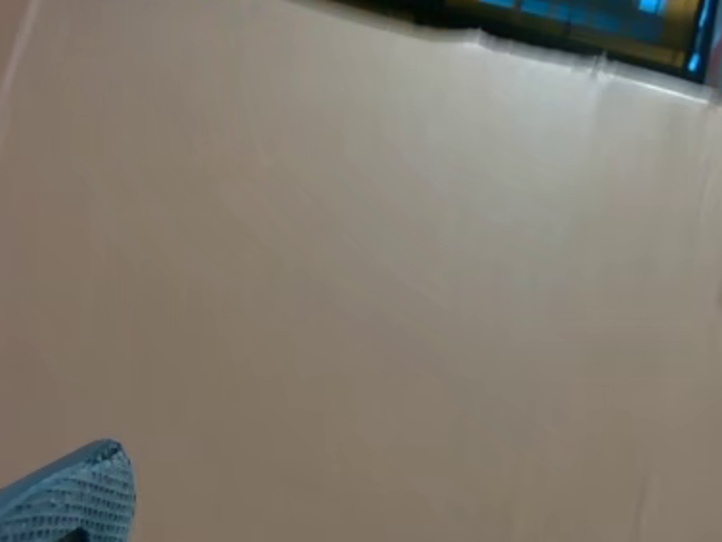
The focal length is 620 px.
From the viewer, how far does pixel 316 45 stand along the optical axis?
72.2 cm

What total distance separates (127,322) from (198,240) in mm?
116

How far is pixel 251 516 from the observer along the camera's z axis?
0.693 m

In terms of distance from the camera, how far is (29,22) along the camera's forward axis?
74.9cm

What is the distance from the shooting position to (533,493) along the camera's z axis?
671 millimetres

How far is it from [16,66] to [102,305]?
0.944 ft

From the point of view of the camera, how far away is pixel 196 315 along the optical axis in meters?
0.714

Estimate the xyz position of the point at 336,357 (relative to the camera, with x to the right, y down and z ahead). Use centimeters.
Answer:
(-2.5, 9.4, 69.8)

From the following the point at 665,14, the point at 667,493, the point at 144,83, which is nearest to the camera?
the point at 667,493

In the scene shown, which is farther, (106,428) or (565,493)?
(106,428)

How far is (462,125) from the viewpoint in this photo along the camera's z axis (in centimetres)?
70.2

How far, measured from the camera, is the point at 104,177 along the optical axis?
0.732m

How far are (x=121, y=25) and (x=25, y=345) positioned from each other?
37.0 centimetres

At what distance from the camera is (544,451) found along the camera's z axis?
26.52 inches

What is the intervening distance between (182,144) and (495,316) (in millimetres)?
399

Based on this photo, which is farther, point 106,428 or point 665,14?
point 665,14

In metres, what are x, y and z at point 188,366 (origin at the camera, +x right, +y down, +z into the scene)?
(-0.183, 0.104, 0.710)

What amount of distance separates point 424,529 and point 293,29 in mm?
578

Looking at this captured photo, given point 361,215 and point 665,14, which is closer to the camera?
point 361,215

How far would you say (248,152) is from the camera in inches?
28.36

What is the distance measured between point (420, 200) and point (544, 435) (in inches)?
11.73

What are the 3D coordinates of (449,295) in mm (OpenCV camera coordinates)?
(100, 28, 692)

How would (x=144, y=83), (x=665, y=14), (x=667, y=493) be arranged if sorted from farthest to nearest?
(x=665, y=14)
(x=144, y=83)
(x=667, y=493)
